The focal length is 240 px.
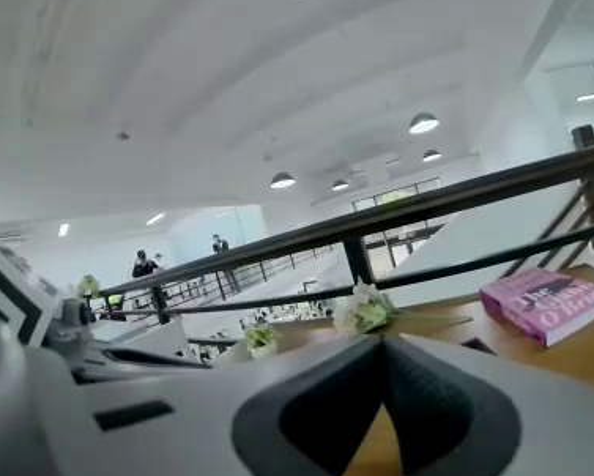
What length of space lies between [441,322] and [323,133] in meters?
5.35

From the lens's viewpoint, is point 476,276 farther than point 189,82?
No

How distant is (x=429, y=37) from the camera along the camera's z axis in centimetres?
246.1

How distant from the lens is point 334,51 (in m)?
2.92

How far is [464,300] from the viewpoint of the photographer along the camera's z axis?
0.46m

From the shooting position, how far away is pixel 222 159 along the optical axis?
516.4cm

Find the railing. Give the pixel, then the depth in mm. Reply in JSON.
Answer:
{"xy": [500, 186], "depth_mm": 435}

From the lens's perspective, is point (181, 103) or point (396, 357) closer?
point (396, 357)

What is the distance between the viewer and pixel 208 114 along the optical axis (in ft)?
13.23

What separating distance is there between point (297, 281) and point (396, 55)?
527.4 centimetres

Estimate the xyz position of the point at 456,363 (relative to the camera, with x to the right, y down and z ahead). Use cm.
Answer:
(5.2, 4.7, 6.5)

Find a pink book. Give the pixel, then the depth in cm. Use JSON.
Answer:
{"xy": [556, 301], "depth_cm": 22.9}

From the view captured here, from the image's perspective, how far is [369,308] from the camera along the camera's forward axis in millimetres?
516

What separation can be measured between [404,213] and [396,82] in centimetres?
428.3

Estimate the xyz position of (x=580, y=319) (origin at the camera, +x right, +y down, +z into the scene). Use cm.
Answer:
(39.0, 13.9, 17.3)

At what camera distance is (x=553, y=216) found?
1.17 metres

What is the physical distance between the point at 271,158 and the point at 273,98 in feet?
6.17

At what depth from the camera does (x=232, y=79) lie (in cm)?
332.1

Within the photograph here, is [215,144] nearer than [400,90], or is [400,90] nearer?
[400,90]
